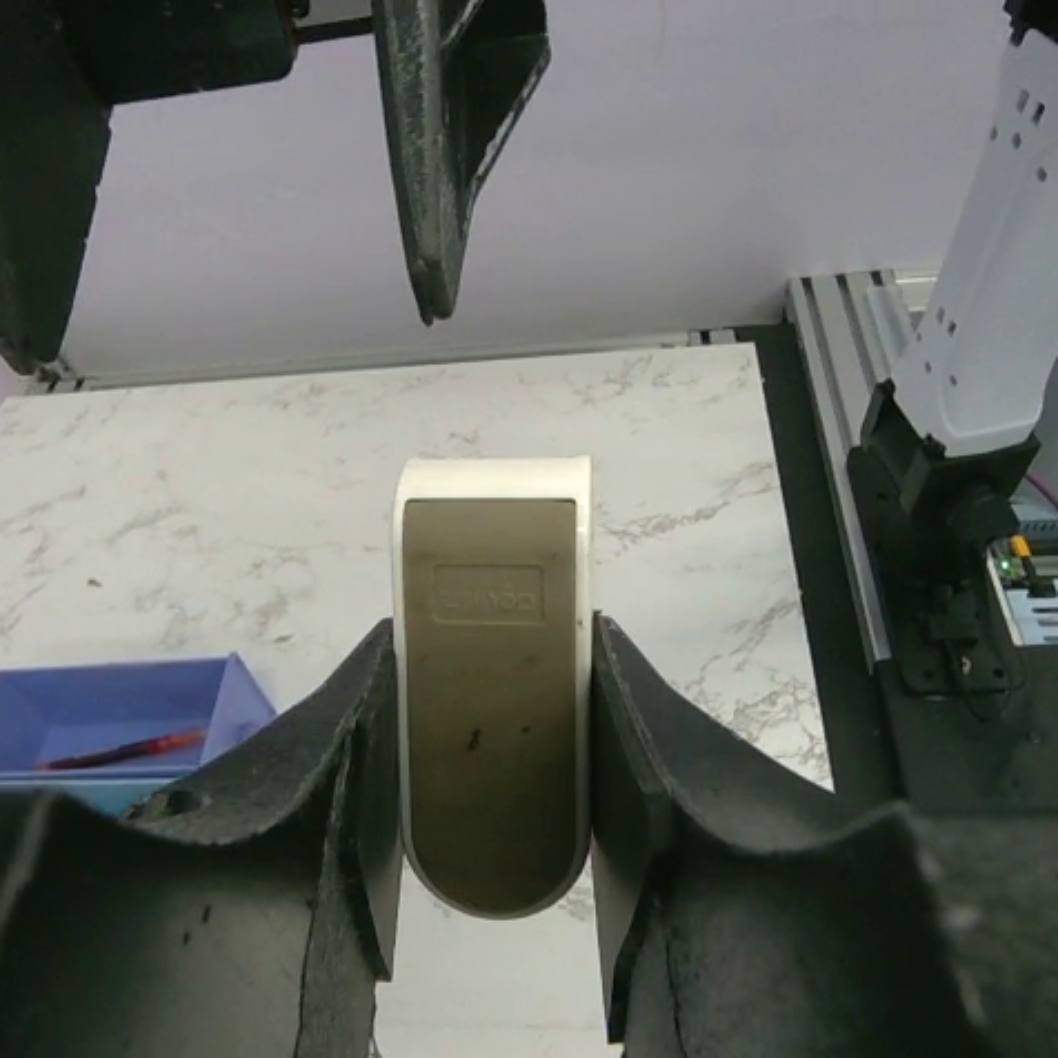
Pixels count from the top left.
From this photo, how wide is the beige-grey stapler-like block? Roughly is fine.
26 mm.
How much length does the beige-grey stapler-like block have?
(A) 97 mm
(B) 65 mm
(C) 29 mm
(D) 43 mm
B
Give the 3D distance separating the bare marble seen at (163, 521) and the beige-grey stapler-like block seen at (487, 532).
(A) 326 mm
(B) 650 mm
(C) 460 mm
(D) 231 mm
B
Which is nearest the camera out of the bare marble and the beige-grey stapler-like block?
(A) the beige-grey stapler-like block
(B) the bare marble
A
